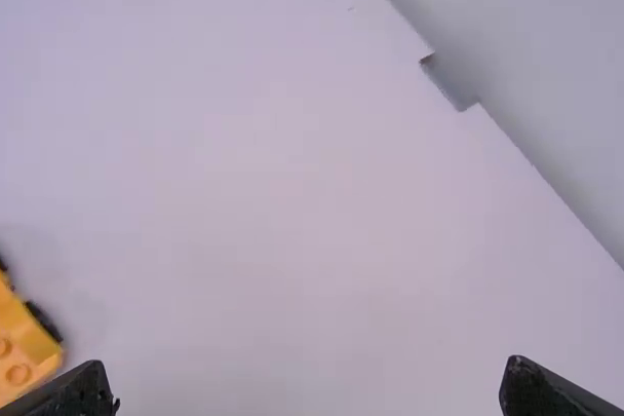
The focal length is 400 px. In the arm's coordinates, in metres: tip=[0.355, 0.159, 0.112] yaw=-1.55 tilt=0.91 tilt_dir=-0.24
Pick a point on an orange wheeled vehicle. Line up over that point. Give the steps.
Orange wheeled vehicle: at (10, 337)
Going straight down, the gripper lands at: (226, 398)
Error right in the image ~ -0.103 m
Error up in the image ~ 0.025 m
Image right, in the arm's axes = (cos(yaw), sin(yaw)) = (cos(-1.55), sin(-1.55)) = (0.021, -1.000)
Image up, in the arm's axes = (-sin(yaw), cos(yaw)) = (1.000, 0.021)
Move = error right * image right + error up * image up = -0.103 * (0.021, -1.000) + 0.025 * (1.000, 0.021) = (0.023, 0.104) m
New position = tip + move = (0.355, 0.159) + (0.023, 0.104) = (0.378, 0.263) m
Distance to move = sqrt(0.023**2 + 0.104**2) = 0.107 m
Lined up already (within 0.02 m)? 0.107 >= 0.02, so no
